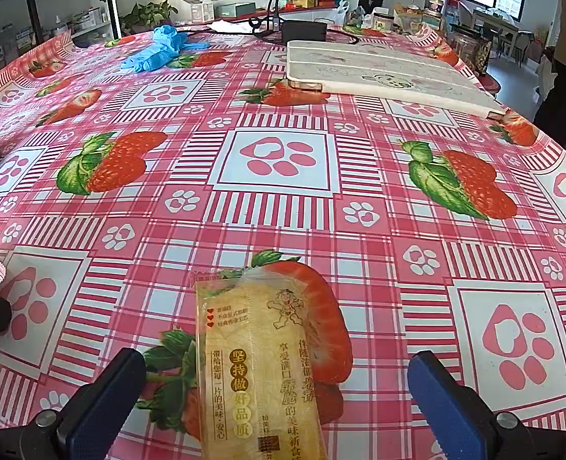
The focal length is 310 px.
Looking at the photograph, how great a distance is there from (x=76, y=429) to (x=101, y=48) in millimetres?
742

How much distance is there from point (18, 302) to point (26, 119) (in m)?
0.318

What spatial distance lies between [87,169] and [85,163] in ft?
0.035

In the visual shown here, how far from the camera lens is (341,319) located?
123mm

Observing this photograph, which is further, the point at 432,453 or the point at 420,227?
the point at 420,227

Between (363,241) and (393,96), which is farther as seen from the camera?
(393,96)

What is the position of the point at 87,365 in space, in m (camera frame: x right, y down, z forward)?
(-0.082, 0.054, 0.103)

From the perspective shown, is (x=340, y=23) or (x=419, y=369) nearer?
(x=419, y=369)

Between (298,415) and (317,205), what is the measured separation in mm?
110

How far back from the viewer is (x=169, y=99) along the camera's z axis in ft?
0.893

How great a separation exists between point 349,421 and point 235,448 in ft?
0.138

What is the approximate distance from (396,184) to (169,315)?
0.147 meters

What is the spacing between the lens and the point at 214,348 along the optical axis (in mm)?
100

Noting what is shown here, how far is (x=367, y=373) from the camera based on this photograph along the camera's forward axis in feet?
0.351

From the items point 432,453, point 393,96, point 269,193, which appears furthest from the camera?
point 393,96

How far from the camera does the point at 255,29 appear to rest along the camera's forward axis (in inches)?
17.85

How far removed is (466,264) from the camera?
0.468ft

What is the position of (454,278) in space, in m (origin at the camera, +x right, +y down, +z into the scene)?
(0.084, 0.022, 0.137)

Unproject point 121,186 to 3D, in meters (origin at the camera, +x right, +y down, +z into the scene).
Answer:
(-0.102, -0.030, 0.180)

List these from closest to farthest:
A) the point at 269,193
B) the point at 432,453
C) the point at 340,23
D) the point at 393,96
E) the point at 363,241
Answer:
the point at 432,453
the point at 363,241
the point at 269,193
the point at 393,96
the point at 340,23

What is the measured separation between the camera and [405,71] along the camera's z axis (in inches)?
12.72

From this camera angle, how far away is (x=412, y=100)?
0.277 meters

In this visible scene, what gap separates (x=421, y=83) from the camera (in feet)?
0.970
